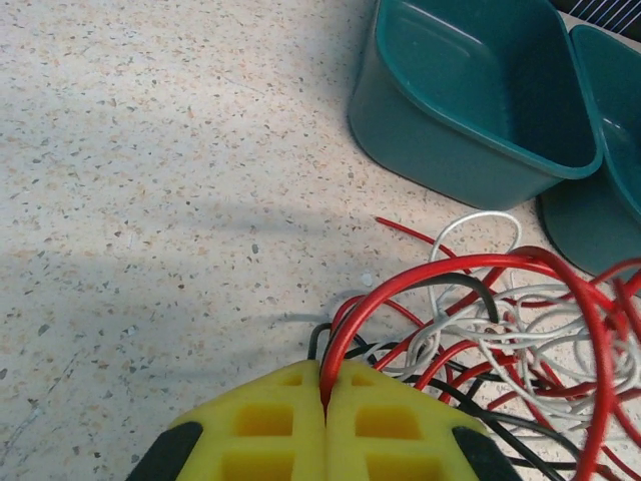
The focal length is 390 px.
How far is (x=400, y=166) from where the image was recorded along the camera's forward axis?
24.9 centimetres

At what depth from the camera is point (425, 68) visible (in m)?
0.336

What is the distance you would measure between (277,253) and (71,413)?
109 millimetres

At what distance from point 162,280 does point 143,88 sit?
119 millimetres

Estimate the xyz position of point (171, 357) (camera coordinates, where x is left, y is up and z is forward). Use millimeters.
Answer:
(62, -49, 163)

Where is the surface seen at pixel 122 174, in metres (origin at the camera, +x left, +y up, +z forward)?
(0.099, 0.032, 0.193)

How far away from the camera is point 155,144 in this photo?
8.20 inches

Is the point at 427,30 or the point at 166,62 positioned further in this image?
the point at 427,30

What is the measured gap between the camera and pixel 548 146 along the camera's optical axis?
0.284 metres

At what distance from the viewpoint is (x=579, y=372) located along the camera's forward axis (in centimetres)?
24.1

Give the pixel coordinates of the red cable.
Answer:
[471, 263]

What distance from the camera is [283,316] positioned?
7.45 inches

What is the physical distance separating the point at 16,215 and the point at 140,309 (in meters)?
0.067

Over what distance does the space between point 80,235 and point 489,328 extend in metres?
0.173

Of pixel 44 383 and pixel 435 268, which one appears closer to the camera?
pixel 435 268

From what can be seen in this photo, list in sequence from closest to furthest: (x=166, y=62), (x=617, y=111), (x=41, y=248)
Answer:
(x=41, y=248) → (x=166, y=62) → (x=617, y=111)

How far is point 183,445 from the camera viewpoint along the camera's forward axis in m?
0.057

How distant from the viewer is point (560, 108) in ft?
0.944
